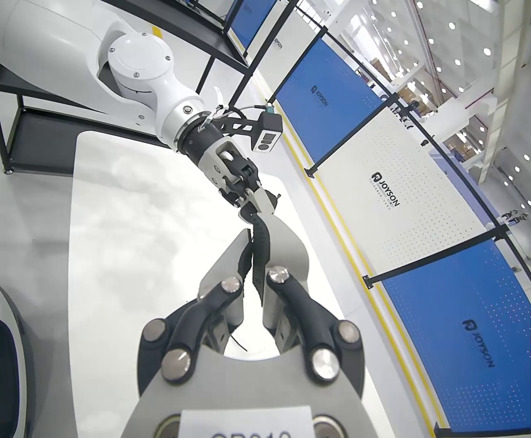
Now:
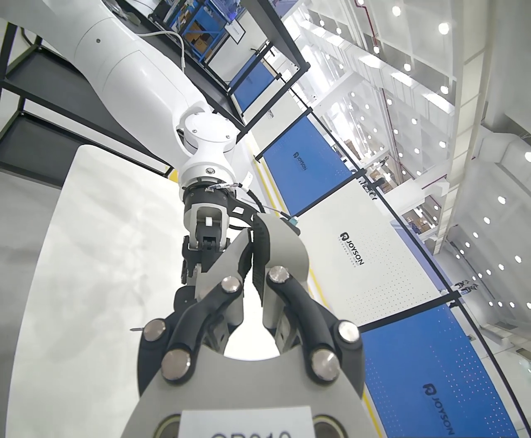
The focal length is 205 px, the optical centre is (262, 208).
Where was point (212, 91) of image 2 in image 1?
[204, 33]
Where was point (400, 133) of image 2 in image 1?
[436, 42]
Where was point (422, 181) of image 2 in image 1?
[465, 98]
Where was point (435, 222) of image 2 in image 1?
[481, 147]
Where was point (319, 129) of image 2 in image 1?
[338, 51]
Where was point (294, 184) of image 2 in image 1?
[315, 126]
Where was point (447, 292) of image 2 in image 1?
[493, 225]
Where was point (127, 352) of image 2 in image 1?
hidden
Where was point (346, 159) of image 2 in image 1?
[373, 84]
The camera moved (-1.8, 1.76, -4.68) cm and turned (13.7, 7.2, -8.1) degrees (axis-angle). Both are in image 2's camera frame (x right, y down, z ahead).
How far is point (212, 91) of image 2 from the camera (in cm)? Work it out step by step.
Same point in image 1: (204, 33)
Lens distortion: too large to triangulate
Depth by eye ≈ 73.4 cm
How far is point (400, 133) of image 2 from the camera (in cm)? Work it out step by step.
Same point in image 1: (436, 42)
Lens distortion: too large to triangulate
Depth by eye ≈ 375.8 cm
